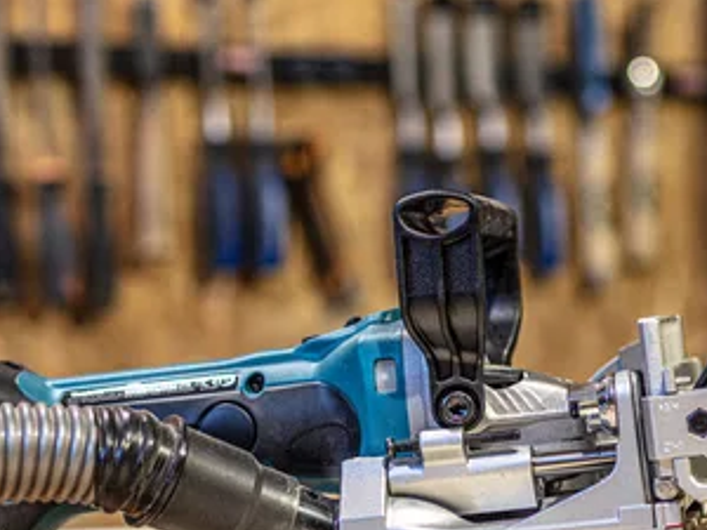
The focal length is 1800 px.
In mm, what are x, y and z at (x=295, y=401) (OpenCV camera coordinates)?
(-50, 118, 1554)

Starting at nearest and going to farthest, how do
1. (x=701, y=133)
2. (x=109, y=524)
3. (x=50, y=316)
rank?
(x=109, y=524)
(x=50, y=316)
(x=701, y=133)

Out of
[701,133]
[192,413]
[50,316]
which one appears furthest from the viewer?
[701,133]

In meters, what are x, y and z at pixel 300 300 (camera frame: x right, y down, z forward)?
(-0.10, 0.07, 3.43)

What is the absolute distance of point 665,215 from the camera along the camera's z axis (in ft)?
12.6

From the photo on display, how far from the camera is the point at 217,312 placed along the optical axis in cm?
337

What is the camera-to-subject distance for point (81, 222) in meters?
3.28

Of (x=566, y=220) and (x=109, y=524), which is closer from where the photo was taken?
(x=109, y=524)

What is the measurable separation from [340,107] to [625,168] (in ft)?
2.12

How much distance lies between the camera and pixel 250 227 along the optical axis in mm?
3342

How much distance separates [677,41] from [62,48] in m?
1.36

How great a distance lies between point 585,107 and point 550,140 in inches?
4.7

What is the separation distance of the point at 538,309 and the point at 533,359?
103 mm

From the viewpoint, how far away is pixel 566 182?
371 cm

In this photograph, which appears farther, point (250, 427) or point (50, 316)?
point (50, 316)

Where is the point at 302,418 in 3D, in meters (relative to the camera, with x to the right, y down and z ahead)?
(-0.04, 0.13, 1.55)

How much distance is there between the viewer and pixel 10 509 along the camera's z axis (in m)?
1.47

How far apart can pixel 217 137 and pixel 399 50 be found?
416 mm

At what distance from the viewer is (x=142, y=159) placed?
3277 millimetres

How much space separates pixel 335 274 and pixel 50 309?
532mm

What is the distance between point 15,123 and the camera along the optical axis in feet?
10.6

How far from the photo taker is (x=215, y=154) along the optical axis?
3322mm

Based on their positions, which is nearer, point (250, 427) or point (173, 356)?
point (250, 427)
